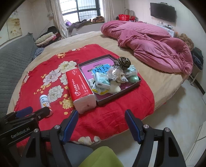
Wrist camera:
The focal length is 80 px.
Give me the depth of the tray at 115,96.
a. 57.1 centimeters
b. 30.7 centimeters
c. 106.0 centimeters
b
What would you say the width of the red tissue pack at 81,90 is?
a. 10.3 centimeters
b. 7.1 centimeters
b
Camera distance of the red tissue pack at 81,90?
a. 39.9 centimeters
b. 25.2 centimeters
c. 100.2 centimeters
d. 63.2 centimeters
b
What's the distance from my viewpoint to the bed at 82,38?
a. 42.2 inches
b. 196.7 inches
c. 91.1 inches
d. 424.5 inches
a
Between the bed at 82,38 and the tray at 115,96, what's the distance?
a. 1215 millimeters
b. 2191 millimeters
a
